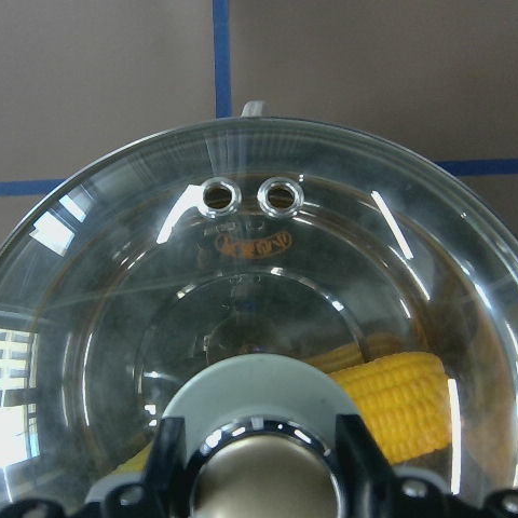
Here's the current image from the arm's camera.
How much approach distance remains between the fingertips and the corn at 399,393 (inches)? Tell me briefly.
Answer:
Approximately 2.5 inches.
How far is the lid beyond where the jaws currently end, along the gripper axis (inches)? Tell me briefly.
Answer:
Around 4.2 inches to go.
Looking at the gripper, is the corn at 399,393 off to its left or its right? Tell me briefly.
Answer:
Going by the photo, right.
For the lid, what's the left/right correction for the gripper (inches)? Tell me briefly.
Answer:
Estimate: 0.7 inches left.
Vertically, in the gripper's view, how far is the lid from the jaws' center line (inches)? Answer in a sentence.
Answer:
Jog 2.3 inches up.
